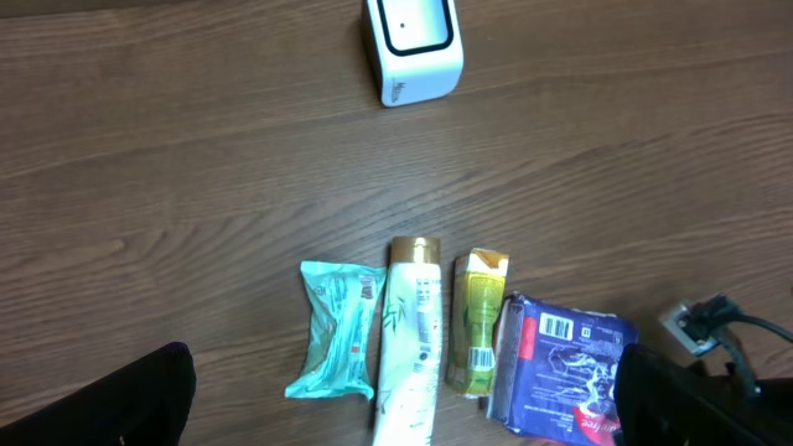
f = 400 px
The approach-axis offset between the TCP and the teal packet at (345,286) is 248 millimeters.
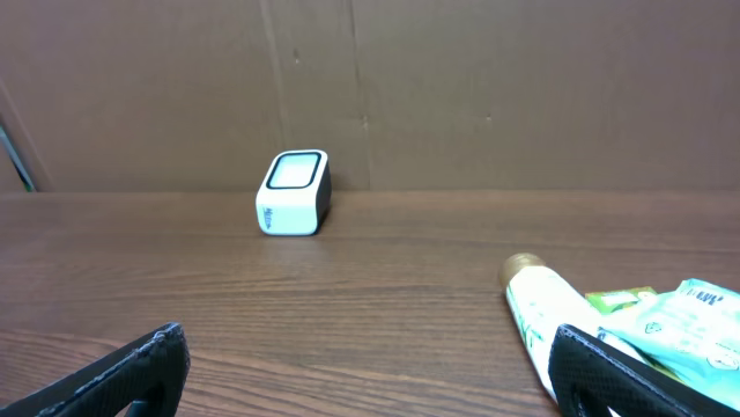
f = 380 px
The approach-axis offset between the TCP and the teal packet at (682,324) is 114 millimeters.
